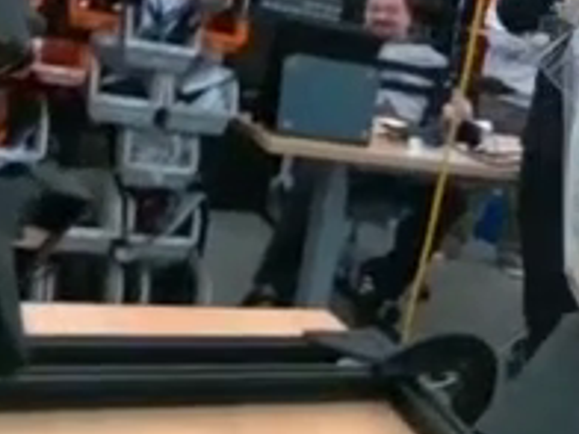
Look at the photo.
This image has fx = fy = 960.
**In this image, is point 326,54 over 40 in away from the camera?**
yes

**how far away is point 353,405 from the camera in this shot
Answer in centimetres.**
Somewhere near 57.6 cm.

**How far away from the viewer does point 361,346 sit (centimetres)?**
Its depth is about 62.1 cm.

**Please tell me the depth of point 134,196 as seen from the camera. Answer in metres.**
The camera is 2.324 m from point 134,196.

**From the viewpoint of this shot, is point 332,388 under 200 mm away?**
no

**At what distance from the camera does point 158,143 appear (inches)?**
89.6 in from the camera.

